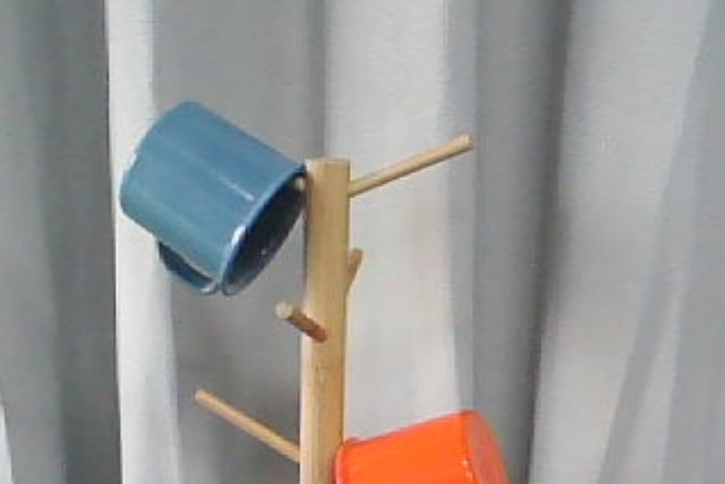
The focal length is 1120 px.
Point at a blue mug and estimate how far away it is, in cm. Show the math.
Location: (221, 198)
Endpoints: (135, 160), (278, 244)
Apparent size = sqrt((278 - 135)**2 + (244 - 160)**2) = 166 px
Physical size ~ 7.9 cm
Distance = focal length * physical size / apparent size = 1120 * 7.9 / 166 = 53.3 cm
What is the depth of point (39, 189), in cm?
71.3
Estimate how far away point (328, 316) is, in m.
0.544
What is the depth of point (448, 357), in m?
0.658
